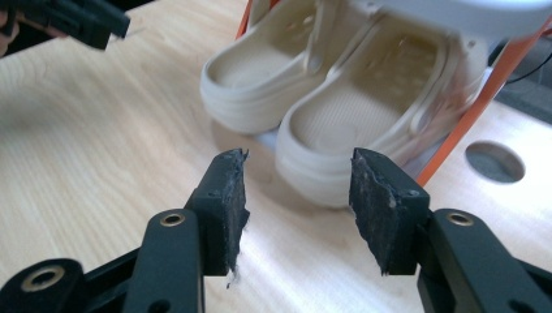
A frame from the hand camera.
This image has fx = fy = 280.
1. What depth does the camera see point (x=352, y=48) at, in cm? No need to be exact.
24 centimeters.
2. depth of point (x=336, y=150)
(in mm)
221 millimeters.
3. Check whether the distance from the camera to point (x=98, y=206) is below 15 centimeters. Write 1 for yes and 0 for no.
0
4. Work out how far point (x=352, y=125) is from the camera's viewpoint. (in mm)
238 millimeters.
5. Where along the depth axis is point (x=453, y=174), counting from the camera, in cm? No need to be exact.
26 centimeters.
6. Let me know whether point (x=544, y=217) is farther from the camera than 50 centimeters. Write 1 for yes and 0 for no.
0
